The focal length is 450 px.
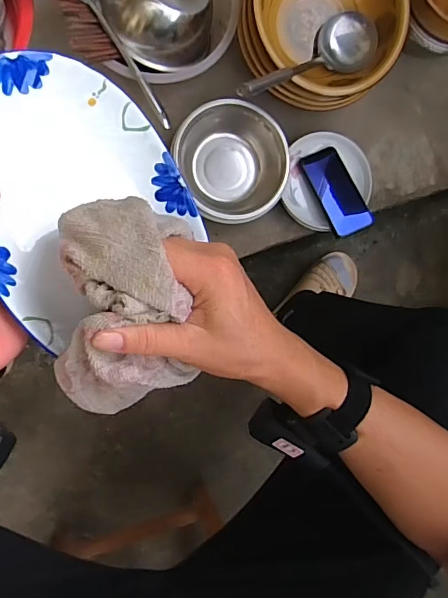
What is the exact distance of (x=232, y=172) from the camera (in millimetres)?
823

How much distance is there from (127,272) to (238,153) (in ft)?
2.060

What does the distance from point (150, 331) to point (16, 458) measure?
2.268 feet

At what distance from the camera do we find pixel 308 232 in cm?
86.6

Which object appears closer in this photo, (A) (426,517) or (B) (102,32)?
(A) (426,517)

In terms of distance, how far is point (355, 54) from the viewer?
75.3cm

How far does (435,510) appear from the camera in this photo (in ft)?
1.137

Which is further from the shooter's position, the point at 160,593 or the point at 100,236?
the point at 160,593

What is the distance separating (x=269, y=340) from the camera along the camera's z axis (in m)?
0.318

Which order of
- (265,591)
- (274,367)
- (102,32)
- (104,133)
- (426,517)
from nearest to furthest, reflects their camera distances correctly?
1. (274,367)
2. (426,517)
3. (104,133)
4. (265,591)
5. (102,32)

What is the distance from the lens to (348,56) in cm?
74.9

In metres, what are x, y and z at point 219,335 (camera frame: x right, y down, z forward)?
(-0.003, 0.024, 0.300)

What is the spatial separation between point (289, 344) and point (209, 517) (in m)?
0.666

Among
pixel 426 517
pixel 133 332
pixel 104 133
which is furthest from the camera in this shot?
pixel 104 133

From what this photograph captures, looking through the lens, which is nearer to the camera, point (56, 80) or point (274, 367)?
point (274, 367)

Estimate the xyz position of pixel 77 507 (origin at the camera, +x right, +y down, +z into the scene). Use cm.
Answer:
(-27.0, 38.4, 83.2)

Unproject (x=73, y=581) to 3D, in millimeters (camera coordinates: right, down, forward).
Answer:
(-154, 290, 464)

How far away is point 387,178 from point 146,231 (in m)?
0.734

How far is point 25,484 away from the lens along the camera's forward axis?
32.94 inches

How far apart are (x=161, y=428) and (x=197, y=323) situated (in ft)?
2.043

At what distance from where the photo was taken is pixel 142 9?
27.23 inches

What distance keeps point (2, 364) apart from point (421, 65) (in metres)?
0.943

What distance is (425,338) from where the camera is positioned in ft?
1.568
